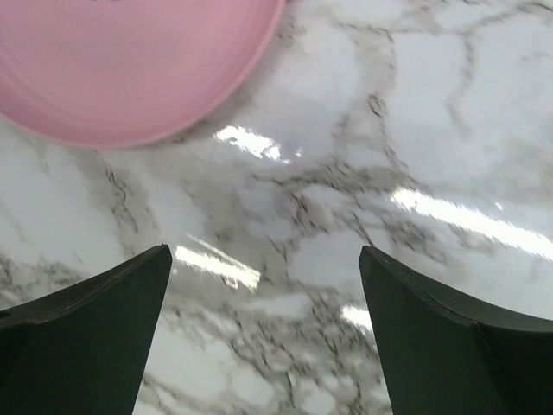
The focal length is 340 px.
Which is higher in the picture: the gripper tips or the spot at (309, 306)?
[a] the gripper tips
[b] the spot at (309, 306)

[a]

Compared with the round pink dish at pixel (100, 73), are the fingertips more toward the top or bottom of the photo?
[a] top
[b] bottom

[b]

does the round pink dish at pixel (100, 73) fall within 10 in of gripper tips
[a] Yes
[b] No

[a]

